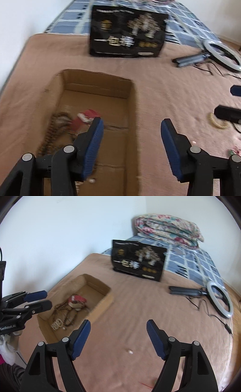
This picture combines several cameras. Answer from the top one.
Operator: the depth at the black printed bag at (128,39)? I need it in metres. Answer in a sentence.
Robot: Looking through the camera, the black printed bag at (128,39) is about 0.395m away.
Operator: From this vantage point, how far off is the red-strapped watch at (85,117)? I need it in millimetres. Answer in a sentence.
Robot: Along the camera's viewing axis, the red-strapped watch at (85,117) is 230mm out.
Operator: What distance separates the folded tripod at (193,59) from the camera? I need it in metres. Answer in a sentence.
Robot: The depth of the folded tripod at (193,59) is 0.466m.
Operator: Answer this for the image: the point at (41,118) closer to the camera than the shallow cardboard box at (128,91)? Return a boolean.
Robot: True
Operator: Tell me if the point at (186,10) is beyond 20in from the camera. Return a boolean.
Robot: True
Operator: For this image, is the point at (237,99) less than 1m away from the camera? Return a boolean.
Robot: True
